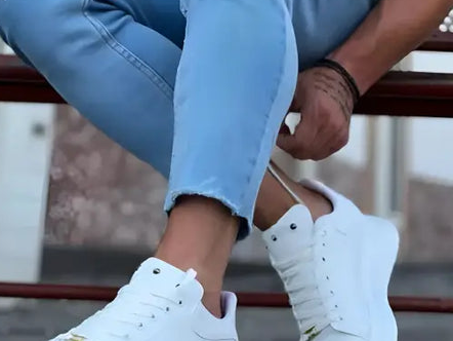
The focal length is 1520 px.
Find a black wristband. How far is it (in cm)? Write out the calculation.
Position in the image: (343, 75)
Endpoints: (324, 59), (360, 98)
Size in pixels = sqrt((360 - 324)^2 + (98 - 59)^2) = 53 px
True size: about 6.5 cm
Depth = focal length * true size / size in pixels = 1520 * 6.5 / 53 = 186.4 cm
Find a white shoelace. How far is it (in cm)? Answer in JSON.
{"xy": [123, 316], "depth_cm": 163.5}
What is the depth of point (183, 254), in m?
1.650
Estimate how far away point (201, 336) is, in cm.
167.4
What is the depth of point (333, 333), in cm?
184.5
